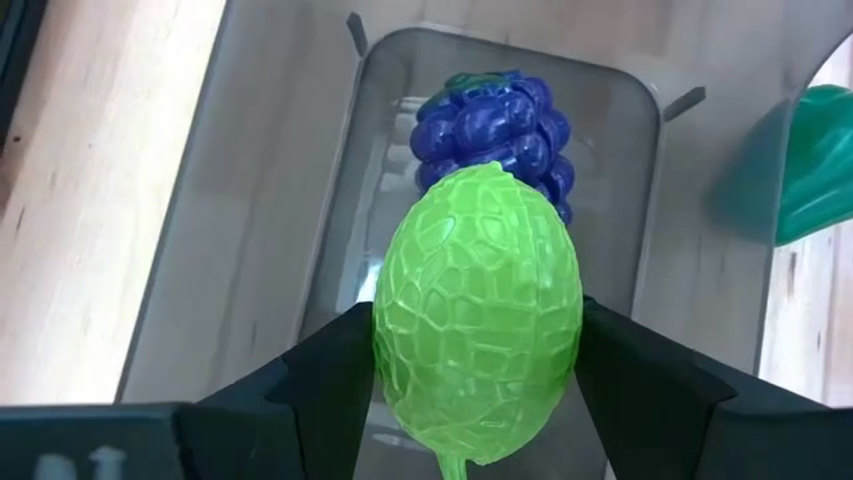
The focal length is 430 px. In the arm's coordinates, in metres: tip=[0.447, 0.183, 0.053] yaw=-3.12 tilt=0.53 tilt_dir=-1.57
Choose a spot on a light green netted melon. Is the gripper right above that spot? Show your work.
Light green netted melon: at (476, 314)
Spot straight below the gripper: (470, 319)
Offset right in the picture: about -0.002 m
Offset up in the picture: about 0.001 m
Picture right, in the arm's axes = (cos(yaw), sin(yaw)) = (cos(-3.12), sin(-3.12)) = (-1.000, -0.022)
Picture up, in the arm's axes = (-sin(yaw), cos(yaw)) = (0.022, -1.000)
Move = offset right * picture right + offset up * picture up = -0.002 * (-1.000, -0.022) + 0.001 * (0.022, -1.000) = (0.002, -0.001) m
Target = tip + move = (0.447, 0.183) + (0.002, -0.001) = (0.449, 0.182) m
Distance to move = sqrt(0.002^2 + (-0.001)^2) = 0.002 m
Lined up (within 0.02 m)? 0.002 < 0.02, so yes
